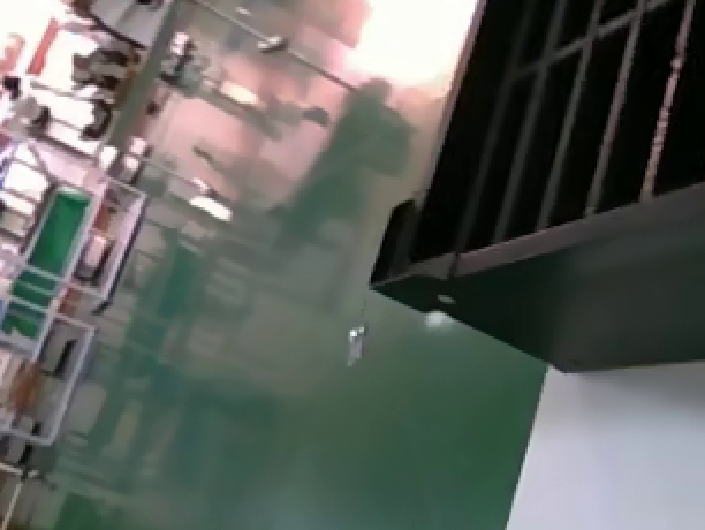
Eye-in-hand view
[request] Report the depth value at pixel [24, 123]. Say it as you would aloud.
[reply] six hundred forty-seven centimetres
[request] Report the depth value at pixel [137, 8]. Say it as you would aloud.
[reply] four hundred fifty-three centimetres
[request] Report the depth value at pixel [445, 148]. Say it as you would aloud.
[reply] fifty-nine centimetres
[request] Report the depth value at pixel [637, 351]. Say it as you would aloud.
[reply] fifty-five centimetres
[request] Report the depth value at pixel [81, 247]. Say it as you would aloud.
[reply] six hundred twenty-eight centimetres
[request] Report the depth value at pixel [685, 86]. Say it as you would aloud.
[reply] forty-five centimetres
